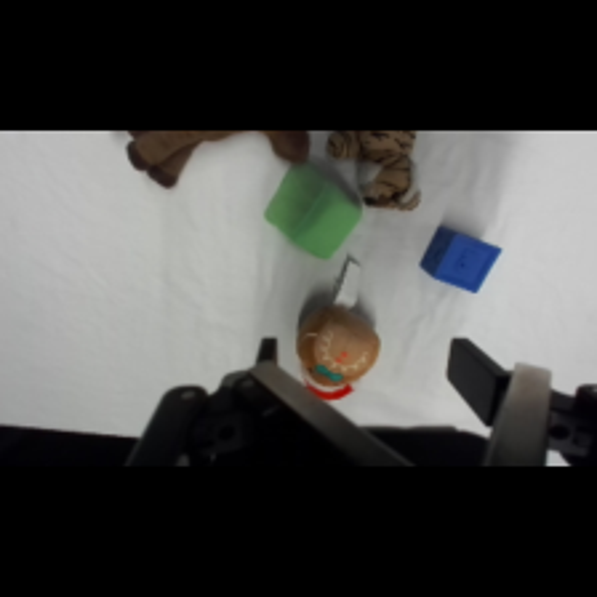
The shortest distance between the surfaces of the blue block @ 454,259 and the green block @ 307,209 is 9 centimetres.
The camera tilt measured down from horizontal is 70°.
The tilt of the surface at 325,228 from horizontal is 41°.
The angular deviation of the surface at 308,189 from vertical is 52°.
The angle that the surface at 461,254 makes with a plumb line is 87°.
